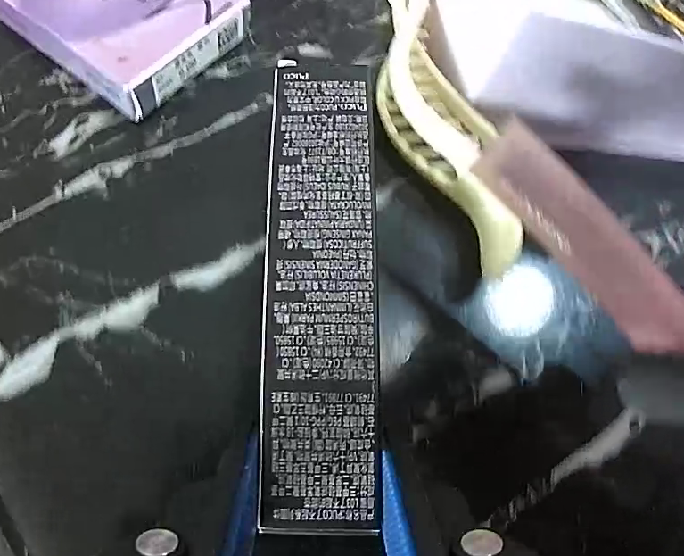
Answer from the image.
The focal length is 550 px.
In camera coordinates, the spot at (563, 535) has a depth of 0.131 metres.
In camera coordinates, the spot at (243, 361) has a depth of 0.132 metres.
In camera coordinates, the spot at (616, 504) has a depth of 0.136 metres.
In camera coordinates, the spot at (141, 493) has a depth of 0.118 metres.
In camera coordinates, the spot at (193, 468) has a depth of 0.122 metres.
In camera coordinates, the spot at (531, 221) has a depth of 0.109 metres.
